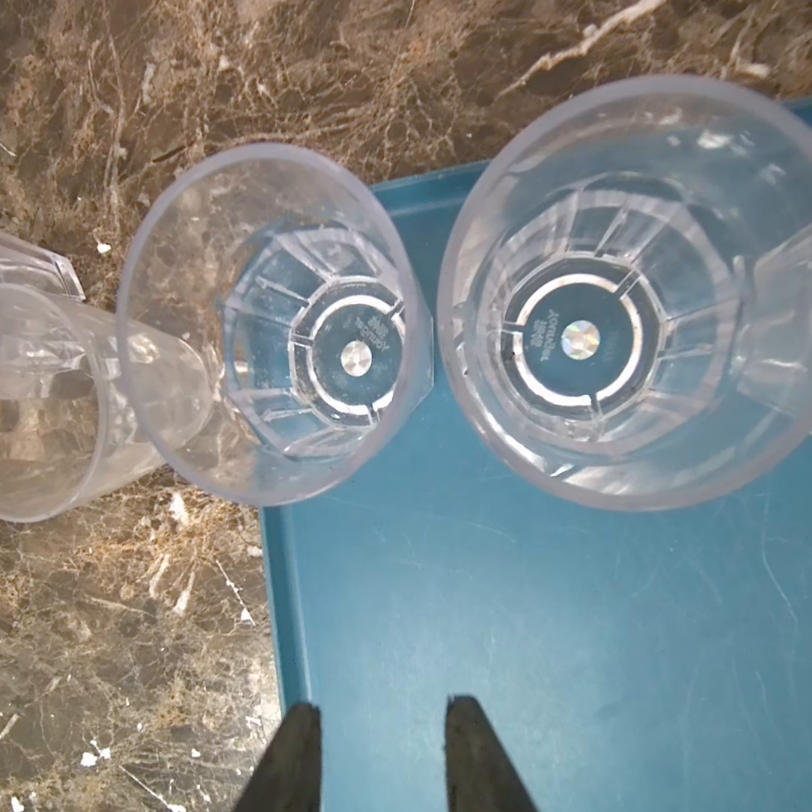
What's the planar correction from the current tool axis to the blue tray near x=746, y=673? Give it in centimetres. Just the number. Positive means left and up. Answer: -13.8, -7.2
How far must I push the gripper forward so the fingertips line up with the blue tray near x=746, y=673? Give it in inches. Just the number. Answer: 2.9
